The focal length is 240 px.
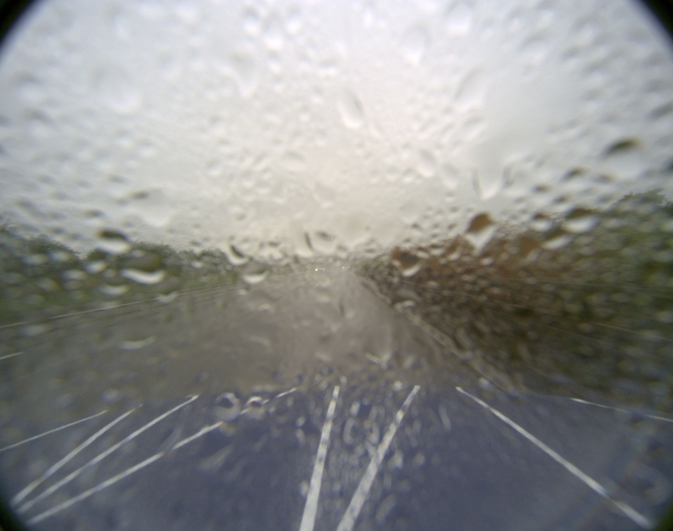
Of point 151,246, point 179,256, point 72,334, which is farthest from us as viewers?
point 179,256

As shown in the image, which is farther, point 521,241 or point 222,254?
point 222,254

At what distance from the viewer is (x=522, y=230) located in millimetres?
5663

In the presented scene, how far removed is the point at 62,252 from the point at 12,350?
665 inches

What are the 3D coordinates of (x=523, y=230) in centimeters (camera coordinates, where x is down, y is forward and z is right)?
(-89, 560, 440)

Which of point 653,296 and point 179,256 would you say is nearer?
point 653,296

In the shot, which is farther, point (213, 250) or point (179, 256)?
point (213, 250)

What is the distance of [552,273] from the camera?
14.2 feet

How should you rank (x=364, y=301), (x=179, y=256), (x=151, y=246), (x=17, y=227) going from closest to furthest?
(x=364, y=301), (x=17, y=227), (x=151, y=246), (x=179, y=256)

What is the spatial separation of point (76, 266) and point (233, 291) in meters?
12.0

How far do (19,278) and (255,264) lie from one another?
40.2 m

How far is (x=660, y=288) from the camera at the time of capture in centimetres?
255

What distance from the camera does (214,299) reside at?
41.0 feet

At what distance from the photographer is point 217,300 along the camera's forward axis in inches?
485

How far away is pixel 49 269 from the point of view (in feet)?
51.9

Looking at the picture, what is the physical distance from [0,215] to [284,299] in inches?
738

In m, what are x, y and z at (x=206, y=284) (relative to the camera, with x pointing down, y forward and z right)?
(1.73, 24.94, -13.85)

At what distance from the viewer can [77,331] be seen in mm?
6837

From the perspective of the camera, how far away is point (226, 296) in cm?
1421

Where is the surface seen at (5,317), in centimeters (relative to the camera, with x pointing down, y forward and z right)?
(207, 994, -1398)

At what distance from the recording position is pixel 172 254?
91.2 feet

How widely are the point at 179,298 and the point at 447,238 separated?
14.4 meters

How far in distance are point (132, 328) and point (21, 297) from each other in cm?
1278
